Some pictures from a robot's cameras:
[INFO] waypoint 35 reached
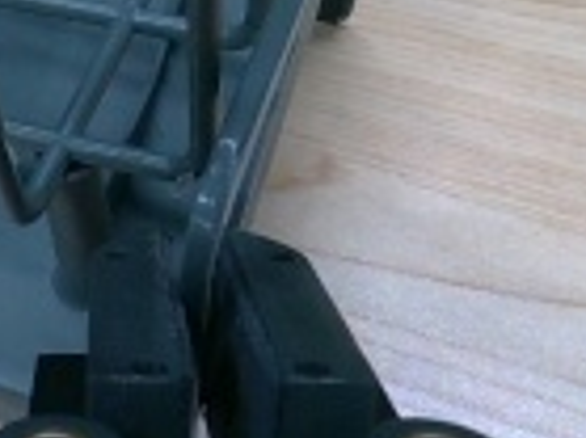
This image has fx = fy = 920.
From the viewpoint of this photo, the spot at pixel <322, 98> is 16.6 centimeters away.
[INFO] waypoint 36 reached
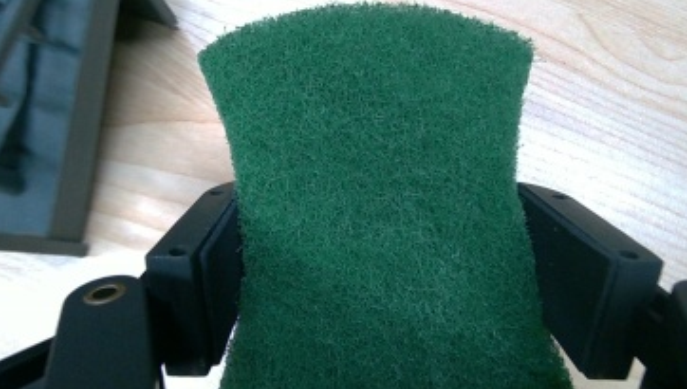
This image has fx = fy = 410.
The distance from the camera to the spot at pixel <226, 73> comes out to 8.5 centimeters.
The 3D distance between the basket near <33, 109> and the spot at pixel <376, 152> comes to 11.2 centimeters.
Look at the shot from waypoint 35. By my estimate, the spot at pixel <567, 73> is 17.3 centimeters from the camera.
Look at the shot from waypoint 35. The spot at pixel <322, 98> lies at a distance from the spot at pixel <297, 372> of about 9.7 centimeters.
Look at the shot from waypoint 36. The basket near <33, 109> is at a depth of 12.5 centimeters.
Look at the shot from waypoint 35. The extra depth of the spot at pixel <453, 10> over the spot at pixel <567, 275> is 3.0 centimeters.
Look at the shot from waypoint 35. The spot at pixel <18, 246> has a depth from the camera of 11.9 centimeters.
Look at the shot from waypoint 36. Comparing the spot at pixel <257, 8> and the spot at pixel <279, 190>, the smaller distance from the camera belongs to the spot at pixel <279, 190>.
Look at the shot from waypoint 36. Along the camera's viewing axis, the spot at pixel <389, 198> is 7.9 centimeters out.
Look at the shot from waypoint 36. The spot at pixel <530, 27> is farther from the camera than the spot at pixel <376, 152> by 7.7 centimeters.
